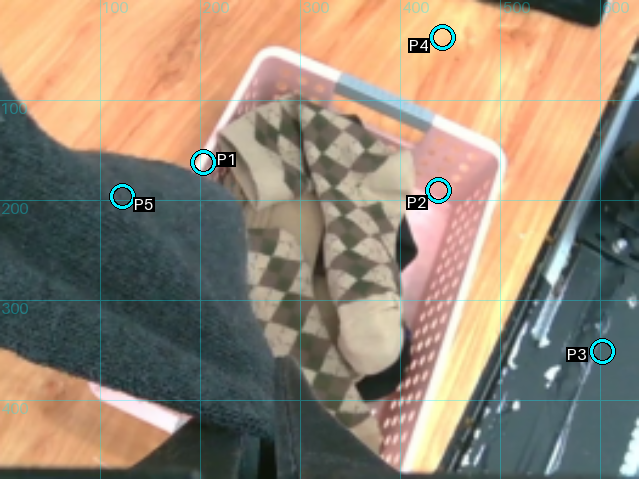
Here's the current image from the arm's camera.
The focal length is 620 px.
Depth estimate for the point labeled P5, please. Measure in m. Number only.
0.101
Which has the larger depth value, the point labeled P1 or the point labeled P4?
point labeled P4
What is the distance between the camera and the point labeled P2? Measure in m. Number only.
0.545
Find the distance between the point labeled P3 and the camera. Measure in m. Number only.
0.536
